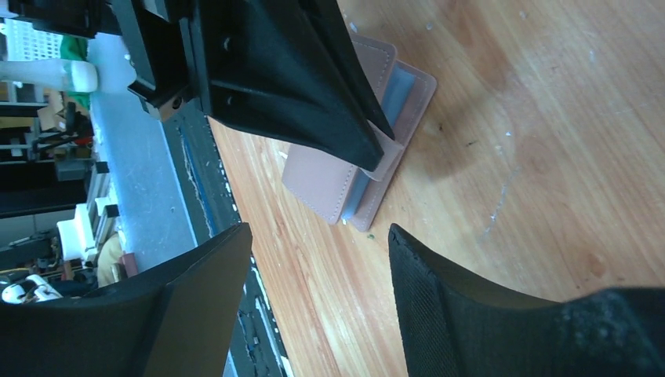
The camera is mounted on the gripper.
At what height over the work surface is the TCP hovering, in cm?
7.0 cm
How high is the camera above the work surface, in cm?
16.5 cm
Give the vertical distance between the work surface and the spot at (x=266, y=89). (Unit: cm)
8.5 cm
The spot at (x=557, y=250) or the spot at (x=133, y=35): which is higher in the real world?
The spot at (x=133, y=35)
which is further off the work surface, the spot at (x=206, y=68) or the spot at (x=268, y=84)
The spot at (x=206, y=68)
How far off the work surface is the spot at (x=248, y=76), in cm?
9.0 cm
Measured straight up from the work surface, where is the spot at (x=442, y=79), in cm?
0.0 cm
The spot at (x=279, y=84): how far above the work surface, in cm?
8.1 cm
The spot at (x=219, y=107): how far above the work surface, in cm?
9.4 cm
